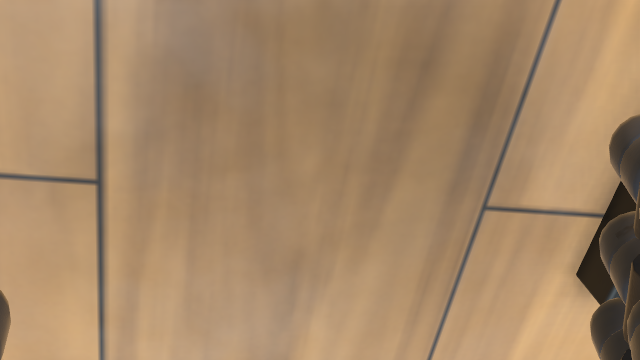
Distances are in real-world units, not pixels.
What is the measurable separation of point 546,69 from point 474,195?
0.161 feet

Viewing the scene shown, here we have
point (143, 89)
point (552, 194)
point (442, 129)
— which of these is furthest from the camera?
point (552, 194)

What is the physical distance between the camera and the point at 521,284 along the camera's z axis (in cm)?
23.5

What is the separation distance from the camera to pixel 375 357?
243mm

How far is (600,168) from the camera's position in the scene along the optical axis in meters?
0.211

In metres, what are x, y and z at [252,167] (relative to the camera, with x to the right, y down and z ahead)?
(-0.022, -0.004, 0.190)

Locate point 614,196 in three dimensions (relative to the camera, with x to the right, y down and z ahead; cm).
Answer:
(10.9, 0.6, 21.8)

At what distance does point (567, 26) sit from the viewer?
18.2 cm

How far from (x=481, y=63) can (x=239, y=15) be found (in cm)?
7.6

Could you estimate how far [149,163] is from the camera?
0.184 metres

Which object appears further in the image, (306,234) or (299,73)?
(306,234)

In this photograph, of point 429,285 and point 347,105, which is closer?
point 347,105

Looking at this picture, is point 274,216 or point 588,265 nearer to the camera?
point 274,216

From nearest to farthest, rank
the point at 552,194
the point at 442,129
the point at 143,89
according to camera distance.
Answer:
the point at 143,89 < the point at 442,129 < the point at 552,194

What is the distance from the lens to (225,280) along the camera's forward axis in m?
0.211

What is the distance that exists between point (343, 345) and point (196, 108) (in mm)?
116

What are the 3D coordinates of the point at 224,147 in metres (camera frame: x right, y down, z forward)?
(-0.030, -0.010, 0.185)

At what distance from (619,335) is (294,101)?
0.350ft

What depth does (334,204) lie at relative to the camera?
20.2cm

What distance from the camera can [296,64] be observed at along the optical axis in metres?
0.175

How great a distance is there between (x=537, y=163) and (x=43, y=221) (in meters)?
0.166

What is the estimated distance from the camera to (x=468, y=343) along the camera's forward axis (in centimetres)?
24.8

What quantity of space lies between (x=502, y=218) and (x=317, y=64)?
92 mm
